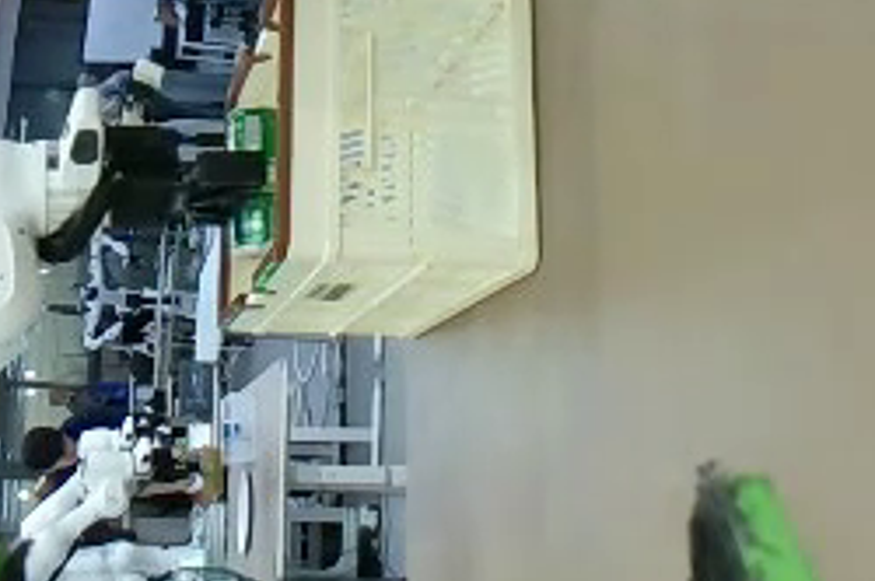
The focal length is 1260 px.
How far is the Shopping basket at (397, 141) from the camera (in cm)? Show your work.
Actual size ≈ 19.5 cm
Edge pixels: (289, 143), (536, 169)
Size in pixels = √((536 − 289)² + (169 − 143)²) = 248 px
Depth = focal length × actual size ÷ size in pixels = 1260 × 19.5 ÷ 248 = 99.1 cm
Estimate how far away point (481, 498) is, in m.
1.068
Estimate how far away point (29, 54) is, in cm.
520.6
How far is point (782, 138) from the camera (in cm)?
63.0
